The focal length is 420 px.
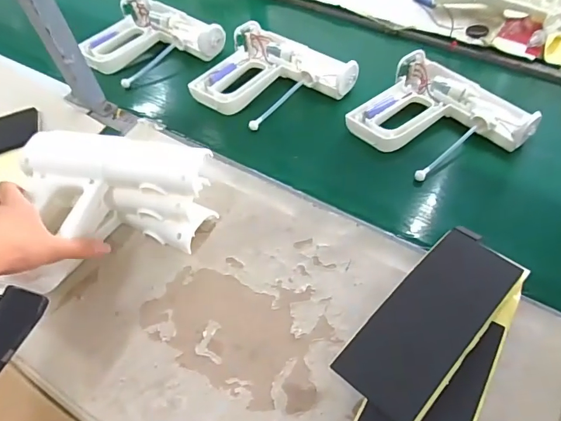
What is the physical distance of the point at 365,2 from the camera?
31.89 inches

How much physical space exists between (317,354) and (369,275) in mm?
107

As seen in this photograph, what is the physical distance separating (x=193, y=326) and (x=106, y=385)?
0.101 metres

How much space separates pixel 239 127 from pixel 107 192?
229 mm

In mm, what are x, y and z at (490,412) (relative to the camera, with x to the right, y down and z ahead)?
(197, 190, 367)

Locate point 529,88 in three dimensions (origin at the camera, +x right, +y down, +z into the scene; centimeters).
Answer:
(43.0, -20.8, 70.8)

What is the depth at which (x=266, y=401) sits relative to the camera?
40.4 cm

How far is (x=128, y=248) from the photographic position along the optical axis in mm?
532

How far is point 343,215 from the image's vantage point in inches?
20.36

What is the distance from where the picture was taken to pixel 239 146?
634mm

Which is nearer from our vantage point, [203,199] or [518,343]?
[518,343]

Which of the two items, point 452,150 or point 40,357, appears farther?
point 452,150

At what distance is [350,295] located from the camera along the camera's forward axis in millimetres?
459

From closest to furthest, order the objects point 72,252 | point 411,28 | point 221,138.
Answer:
1. point 72,252
2. point 221,138
3. point 411,28

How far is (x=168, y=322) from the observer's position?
0.469m

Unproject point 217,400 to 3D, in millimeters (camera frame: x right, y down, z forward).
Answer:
(-62, 189, 412)

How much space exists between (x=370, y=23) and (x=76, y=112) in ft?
1.746

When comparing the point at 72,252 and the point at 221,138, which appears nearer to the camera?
the point at 72,252

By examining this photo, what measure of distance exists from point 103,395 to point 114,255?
16.5 centimetres

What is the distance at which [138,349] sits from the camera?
1.493ft

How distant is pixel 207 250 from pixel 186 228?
3.8 centimetres

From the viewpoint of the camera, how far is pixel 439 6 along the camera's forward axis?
778mm

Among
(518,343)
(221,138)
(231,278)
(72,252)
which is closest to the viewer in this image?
(518,343)
